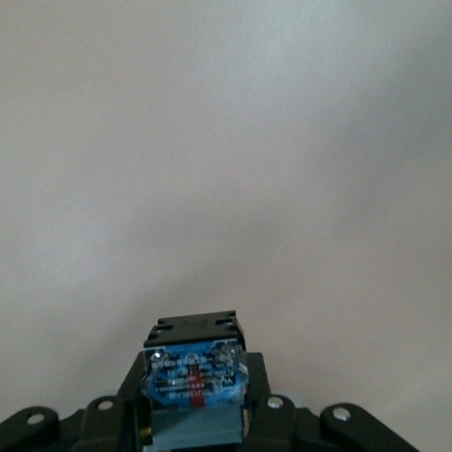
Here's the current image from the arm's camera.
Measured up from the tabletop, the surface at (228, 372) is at 22 cm.
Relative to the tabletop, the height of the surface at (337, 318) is 0 cm.
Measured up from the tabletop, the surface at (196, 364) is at 22 cm.
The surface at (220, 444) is 22 cm above the tabletop.
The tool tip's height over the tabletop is 19 cm.
